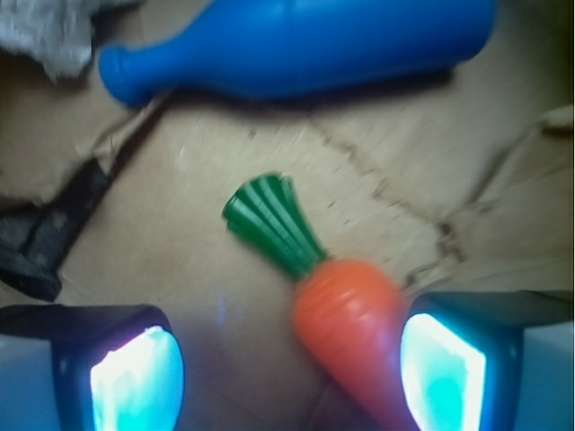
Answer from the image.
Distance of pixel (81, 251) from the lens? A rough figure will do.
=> Maybe 10 cm.
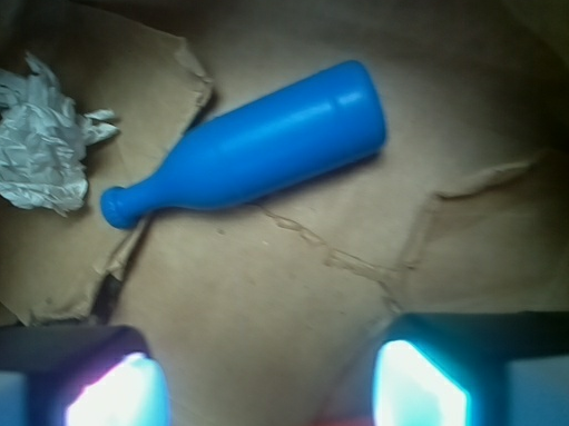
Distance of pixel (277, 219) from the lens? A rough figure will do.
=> Maybe 15 cm.
